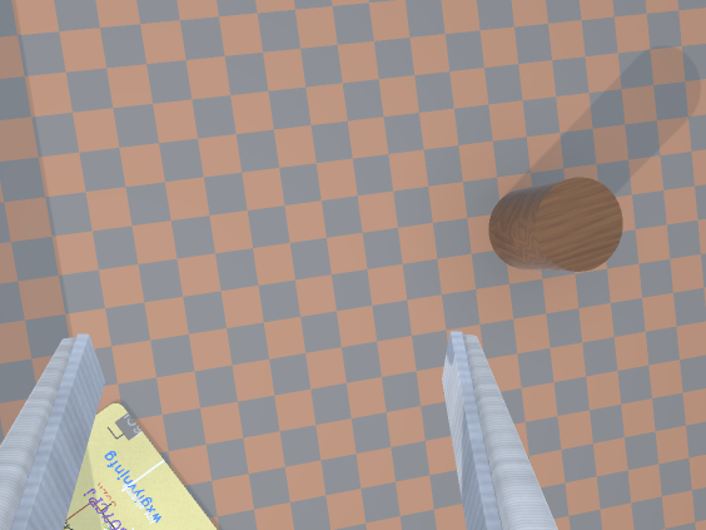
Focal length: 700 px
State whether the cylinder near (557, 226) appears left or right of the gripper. right
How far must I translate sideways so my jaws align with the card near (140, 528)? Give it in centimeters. 5.3 cm left
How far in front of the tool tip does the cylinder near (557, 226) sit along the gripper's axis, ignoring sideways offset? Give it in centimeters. 9.4 cm
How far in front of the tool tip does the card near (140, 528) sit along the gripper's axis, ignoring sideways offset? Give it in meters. 0.037 m
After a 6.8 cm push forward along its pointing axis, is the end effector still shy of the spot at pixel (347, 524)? no
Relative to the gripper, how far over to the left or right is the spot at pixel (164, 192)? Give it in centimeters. 4.4 cm left
